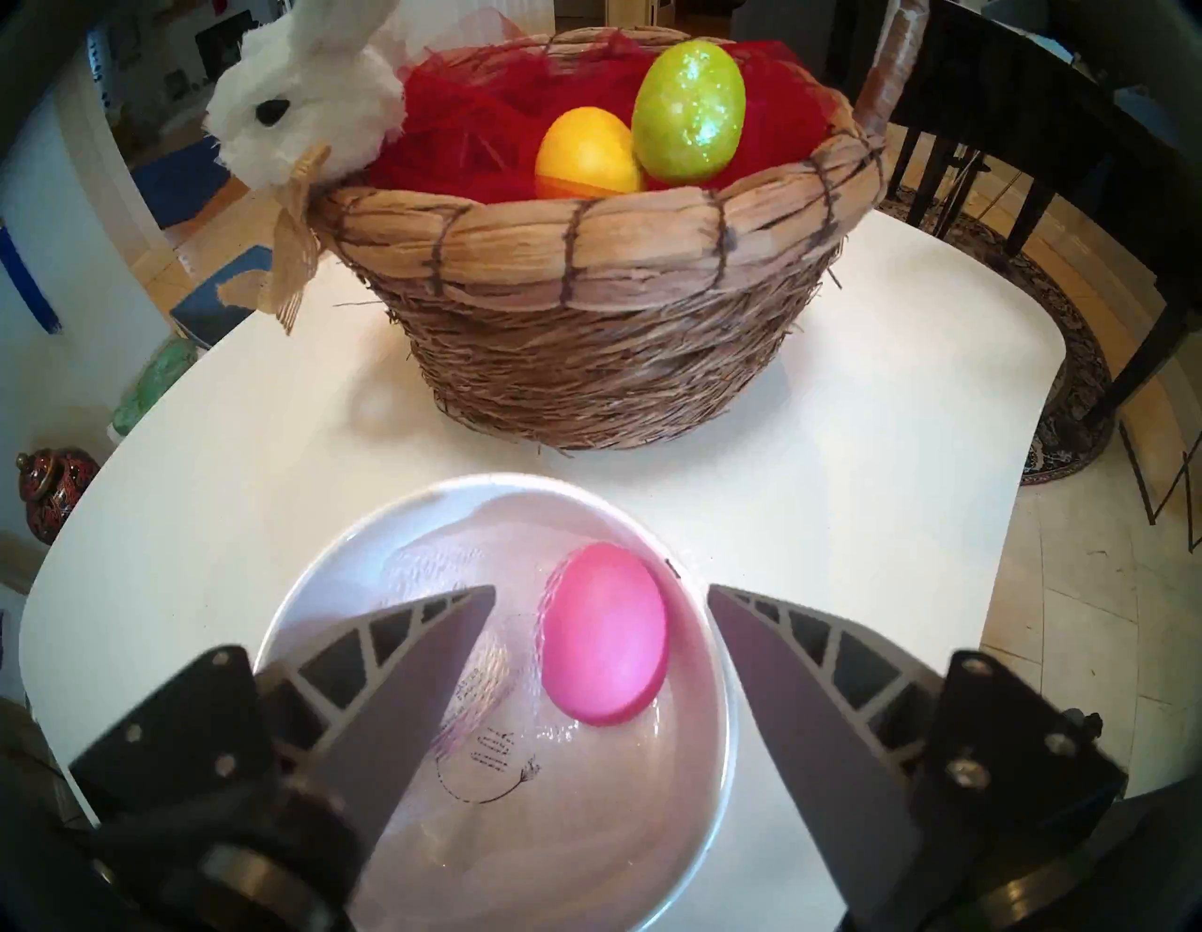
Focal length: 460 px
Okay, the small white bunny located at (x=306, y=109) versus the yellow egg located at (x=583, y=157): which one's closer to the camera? Should be the small white bunny.
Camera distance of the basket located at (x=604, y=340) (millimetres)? 142 mm, roughly.
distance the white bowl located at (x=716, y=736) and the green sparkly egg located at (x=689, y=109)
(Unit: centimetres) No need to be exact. Just about 17 cm.
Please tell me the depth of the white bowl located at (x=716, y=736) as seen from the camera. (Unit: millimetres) About 111 mm from the camera.
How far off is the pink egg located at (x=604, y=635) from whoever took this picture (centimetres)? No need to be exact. Around 12 cm.
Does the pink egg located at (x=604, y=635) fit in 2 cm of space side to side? No.
